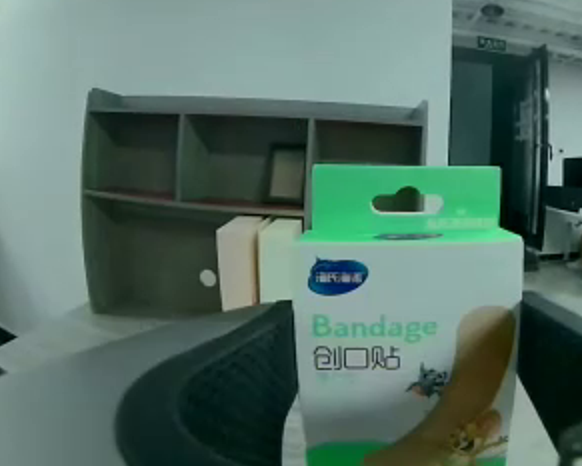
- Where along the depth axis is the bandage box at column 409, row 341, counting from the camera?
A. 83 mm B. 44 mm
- A
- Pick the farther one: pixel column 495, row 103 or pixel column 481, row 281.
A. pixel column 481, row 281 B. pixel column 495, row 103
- B
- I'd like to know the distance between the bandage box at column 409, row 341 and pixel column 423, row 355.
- 6 mm.
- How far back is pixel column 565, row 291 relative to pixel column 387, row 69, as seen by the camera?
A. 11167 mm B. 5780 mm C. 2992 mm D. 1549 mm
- D
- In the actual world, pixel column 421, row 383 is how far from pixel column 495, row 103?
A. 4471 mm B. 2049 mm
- A
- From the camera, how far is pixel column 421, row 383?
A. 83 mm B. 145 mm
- A
